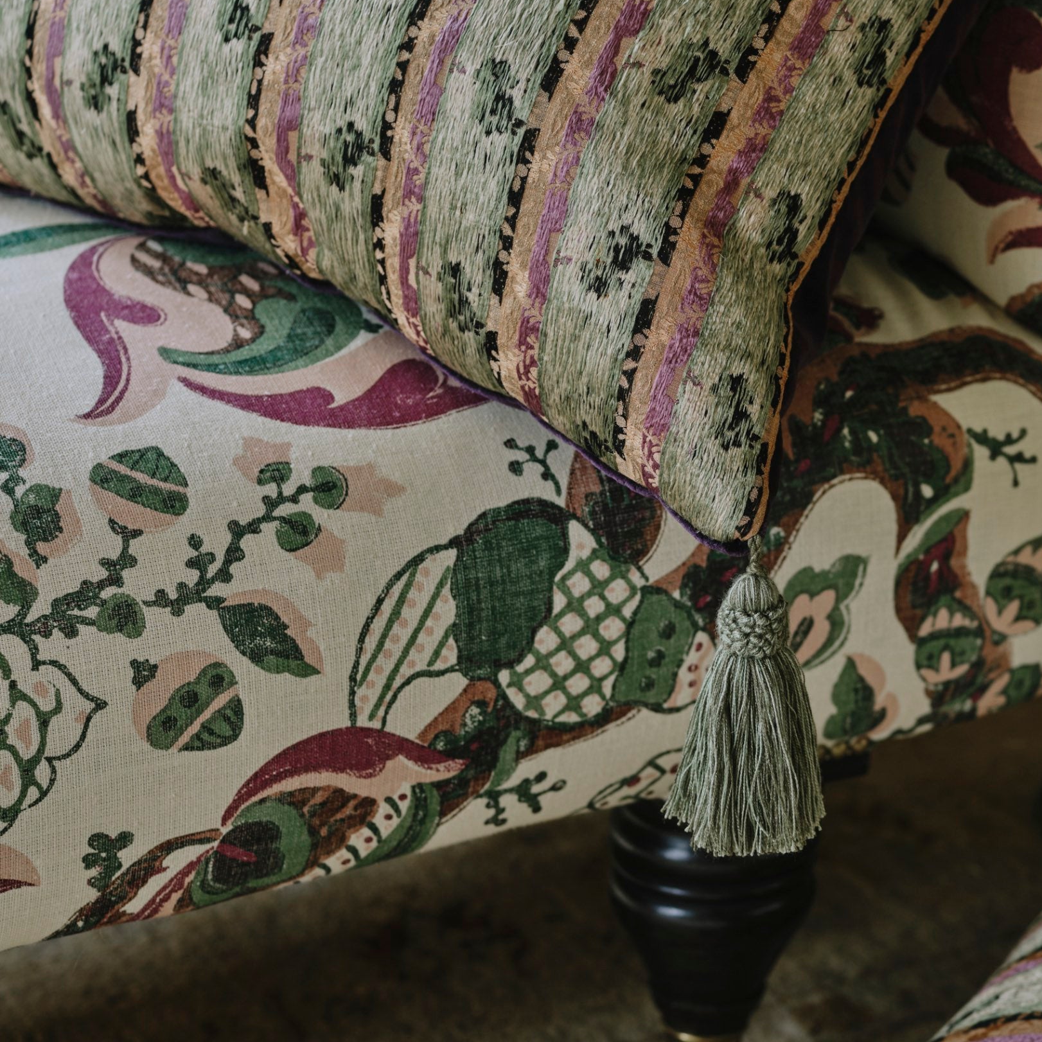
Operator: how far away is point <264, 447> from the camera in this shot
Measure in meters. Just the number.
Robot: 1.159
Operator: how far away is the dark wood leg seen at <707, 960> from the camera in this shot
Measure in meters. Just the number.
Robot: 1.301
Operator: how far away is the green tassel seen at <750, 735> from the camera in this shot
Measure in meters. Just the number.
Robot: 1.151
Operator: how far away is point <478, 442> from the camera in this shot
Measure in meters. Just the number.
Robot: 1.188
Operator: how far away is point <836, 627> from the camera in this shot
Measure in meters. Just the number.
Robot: 1.255
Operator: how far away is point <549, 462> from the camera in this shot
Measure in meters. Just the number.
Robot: 1.195
